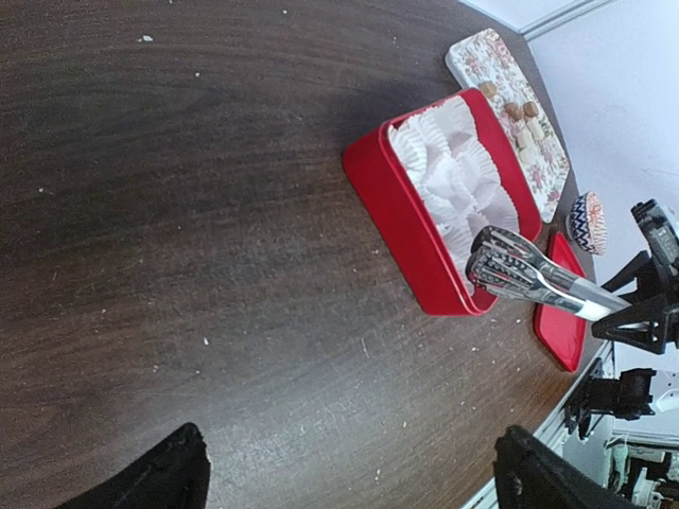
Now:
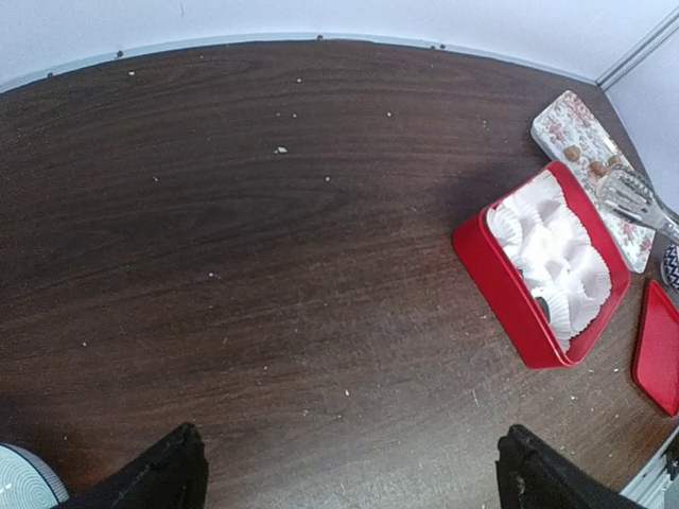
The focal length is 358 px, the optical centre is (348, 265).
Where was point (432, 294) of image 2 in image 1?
[314, 220]
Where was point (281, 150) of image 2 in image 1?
[147, 38]
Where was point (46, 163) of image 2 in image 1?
out of view
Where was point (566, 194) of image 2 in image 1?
[478, 127]
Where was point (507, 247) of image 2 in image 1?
[409, 172]
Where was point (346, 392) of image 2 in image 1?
[205, 341]
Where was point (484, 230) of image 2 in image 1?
[384, 148]
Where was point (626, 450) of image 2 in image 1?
[527, 404]
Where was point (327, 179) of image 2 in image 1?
[196, 75]
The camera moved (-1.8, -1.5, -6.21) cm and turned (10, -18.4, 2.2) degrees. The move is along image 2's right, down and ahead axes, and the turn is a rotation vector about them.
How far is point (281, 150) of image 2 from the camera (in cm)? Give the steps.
Match in image 1: (147, 38)
Lens distortion: too large to triangulate
Estimated depth ≈ 34.0 cm
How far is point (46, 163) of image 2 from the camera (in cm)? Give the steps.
Match in image 1: out of view, so can't triangulate
Estimated depth ≈ 26.9 cm
